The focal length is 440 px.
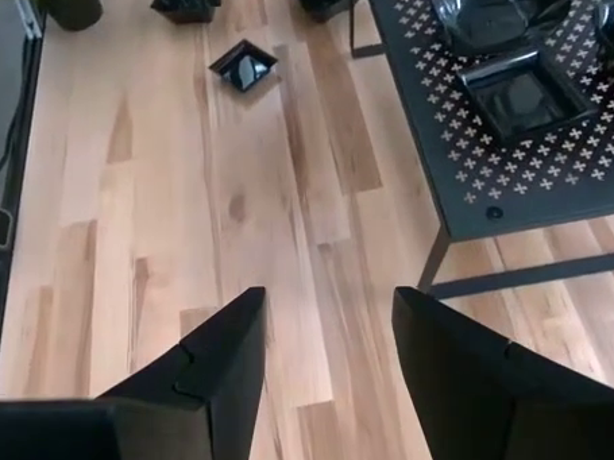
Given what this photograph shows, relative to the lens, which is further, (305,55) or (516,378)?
(305,55)

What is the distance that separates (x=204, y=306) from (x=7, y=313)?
0.675ft

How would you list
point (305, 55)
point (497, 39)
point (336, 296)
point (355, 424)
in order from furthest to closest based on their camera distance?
point (305, 55) > point (336, 296) > point (355, 424) > point (497, 39)

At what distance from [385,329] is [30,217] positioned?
0.40 metres

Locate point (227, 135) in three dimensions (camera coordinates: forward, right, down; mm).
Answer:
(500, -92, -109)

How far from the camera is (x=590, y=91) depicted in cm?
29.8

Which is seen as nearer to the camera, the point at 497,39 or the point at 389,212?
the point at 497,39

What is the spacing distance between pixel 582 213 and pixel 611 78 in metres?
0.11

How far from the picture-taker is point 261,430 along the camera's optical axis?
369mm

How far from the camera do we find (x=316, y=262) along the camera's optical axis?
1.402 ft

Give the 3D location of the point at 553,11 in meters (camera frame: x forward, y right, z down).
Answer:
(0.300, 0.168, -0.149)

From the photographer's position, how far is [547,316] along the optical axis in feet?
1.27

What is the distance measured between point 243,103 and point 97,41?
0.25 m

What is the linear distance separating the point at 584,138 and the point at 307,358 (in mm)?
271

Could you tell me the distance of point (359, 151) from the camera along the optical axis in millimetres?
475

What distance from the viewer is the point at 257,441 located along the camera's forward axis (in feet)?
1.20

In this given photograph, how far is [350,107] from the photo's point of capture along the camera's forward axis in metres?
0.50

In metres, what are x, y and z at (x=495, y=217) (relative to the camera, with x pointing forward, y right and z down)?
(0.265, 0.113, -0.007)

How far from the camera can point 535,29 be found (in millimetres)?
302

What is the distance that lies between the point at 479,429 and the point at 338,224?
376 mm

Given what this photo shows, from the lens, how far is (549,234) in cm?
41.8

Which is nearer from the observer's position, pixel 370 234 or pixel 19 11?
pixel 370 234

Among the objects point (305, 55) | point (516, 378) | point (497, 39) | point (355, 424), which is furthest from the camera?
point (305, 55)
